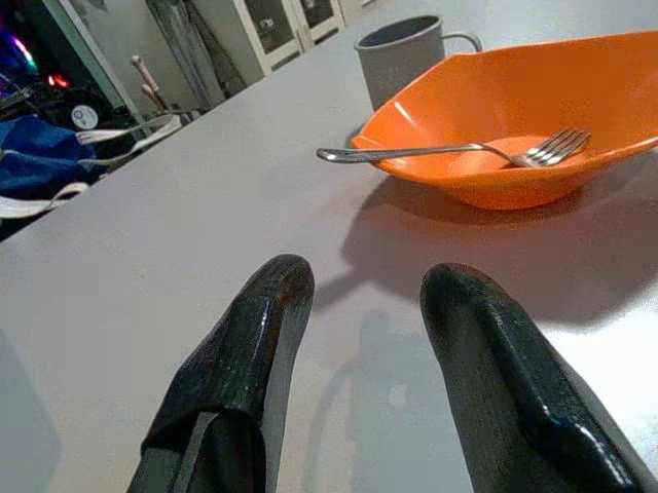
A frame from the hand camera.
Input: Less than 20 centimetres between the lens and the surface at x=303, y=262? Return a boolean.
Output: True
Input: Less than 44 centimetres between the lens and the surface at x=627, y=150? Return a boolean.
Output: True
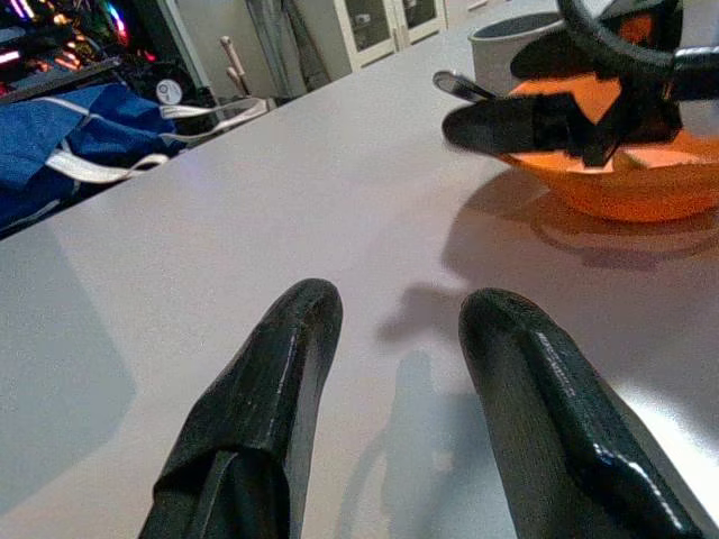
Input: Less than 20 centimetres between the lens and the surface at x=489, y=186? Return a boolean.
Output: False
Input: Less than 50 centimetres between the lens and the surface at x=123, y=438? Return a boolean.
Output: True
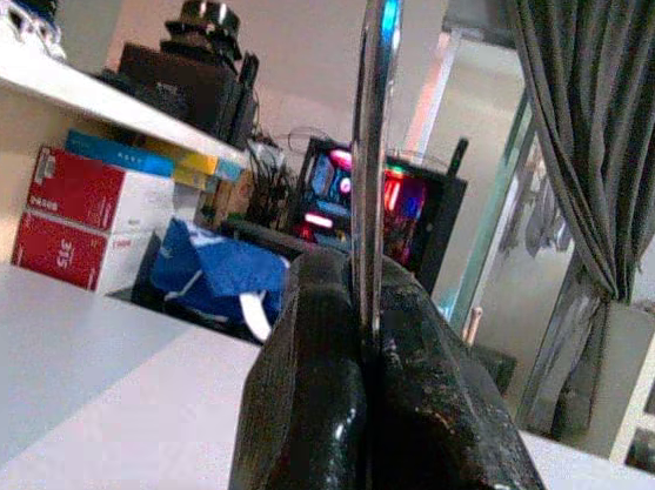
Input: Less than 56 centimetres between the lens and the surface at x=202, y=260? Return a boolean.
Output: False
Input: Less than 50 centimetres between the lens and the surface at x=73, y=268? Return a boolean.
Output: False
